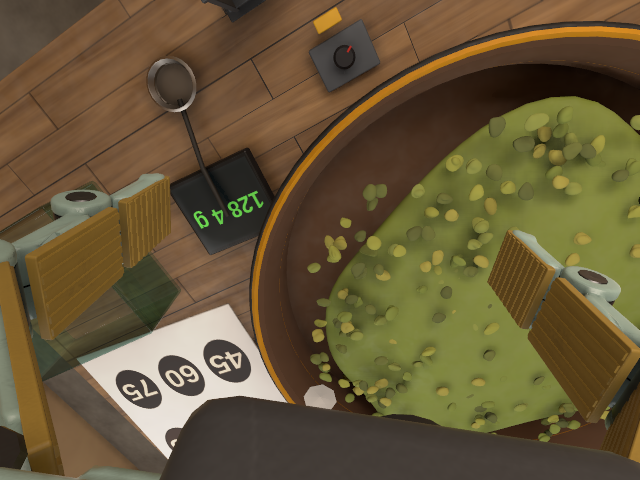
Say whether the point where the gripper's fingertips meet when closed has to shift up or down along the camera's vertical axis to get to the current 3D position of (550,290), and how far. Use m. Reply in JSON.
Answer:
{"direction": "down", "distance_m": 0.026}

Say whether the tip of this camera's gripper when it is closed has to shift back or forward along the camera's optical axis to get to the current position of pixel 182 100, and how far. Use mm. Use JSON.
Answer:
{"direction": "forward", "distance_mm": 618}

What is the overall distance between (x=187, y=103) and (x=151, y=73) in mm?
97

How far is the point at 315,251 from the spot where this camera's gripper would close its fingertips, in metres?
0.761

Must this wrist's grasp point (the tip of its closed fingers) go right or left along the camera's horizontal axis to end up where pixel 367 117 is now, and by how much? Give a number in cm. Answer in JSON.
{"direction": "right", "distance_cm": 7.6}

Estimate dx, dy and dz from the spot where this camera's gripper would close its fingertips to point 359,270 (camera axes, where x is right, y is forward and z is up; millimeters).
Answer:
(73, 580, -68)

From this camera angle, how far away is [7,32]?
4.952 ft

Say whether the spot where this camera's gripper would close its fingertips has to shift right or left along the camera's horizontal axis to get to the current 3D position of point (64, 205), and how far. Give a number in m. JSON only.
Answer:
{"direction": "left", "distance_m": 0.106}

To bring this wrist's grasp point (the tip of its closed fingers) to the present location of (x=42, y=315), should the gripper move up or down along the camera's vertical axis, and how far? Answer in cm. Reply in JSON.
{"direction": "down", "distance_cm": 2.9}

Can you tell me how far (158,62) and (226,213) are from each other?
0.341 metres

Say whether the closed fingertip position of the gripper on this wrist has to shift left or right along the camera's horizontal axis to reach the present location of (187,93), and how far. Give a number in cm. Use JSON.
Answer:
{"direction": "left", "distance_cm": 29.3}

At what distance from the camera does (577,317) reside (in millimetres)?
140

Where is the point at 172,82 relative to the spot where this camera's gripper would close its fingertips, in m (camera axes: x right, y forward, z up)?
(-0.324, 0.614, 0.332)

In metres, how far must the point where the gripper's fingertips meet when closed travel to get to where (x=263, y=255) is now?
0.597

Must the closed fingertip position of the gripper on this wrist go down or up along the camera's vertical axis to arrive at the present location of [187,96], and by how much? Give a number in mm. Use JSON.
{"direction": "up", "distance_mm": 304}

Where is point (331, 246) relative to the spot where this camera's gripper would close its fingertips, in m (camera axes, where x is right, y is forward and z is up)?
(0.015, 0.562, -0.018)

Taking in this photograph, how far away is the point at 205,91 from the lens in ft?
2.723

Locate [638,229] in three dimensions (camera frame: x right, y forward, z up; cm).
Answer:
(59.7, 71.6, 2.0)

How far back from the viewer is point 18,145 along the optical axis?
910 mm

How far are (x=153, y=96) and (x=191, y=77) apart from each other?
9.9 cm
